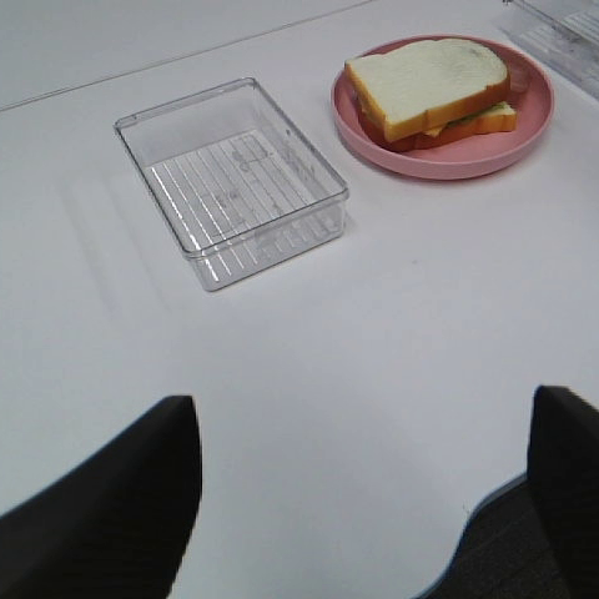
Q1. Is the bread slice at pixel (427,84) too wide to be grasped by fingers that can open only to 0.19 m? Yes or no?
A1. No.

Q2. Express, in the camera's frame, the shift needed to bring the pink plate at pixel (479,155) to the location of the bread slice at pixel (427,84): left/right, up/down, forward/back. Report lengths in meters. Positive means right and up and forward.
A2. -0.048, +0.063, -0.004

